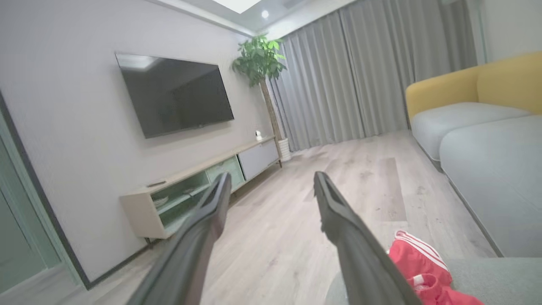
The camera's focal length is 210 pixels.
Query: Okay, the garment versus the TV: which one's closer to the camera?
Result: garment
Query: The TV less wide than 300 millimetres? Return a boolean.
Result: False
